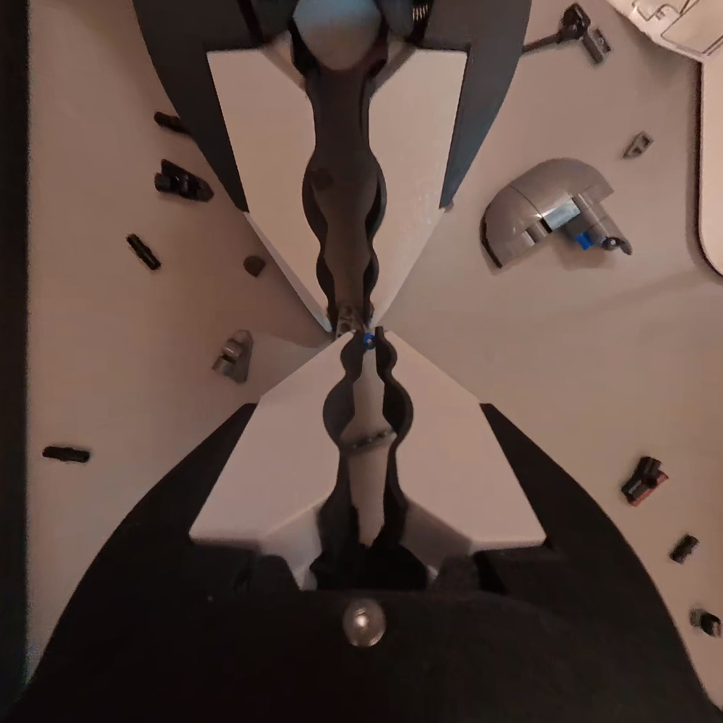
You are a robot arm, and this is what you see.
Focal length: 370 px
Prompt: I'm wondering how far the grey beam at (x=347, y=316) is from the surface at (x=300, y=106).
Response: Taking depth into account, the surface at (x=300, y=106) and the grey beam at (x=347, y=316) are 3.4 in apart.

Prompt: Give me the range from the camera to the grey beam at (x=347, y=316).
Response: From where the picture was taken, the grey beam at (x=347, y=316) is about 6.7 in away.

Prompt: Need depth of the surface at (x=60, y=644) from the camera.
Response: The distance from the camera to the surface at (x=60, y=644) is 2.0 in.

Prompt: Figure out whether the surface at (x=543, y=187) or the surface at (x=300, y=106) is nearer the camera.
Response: Of the surface at (x=300, y=106) and the surface at (x=543, y=187), the one in front from the camera's view is the surface at (x=300, y=106).

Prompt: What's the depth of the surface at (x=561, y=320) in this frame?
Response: The camera sees the surface at (x=561, y=320) at a depth of 7.4 in.

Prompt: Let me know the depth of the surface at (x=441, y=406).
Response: From the viewpoint of this photo, the surface at (x=441, y=406) is 3.7 in away.

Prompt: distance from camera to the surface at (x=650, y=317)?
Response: The surface at (x=650, y=317) has a depth from the camera of 7.6 in.

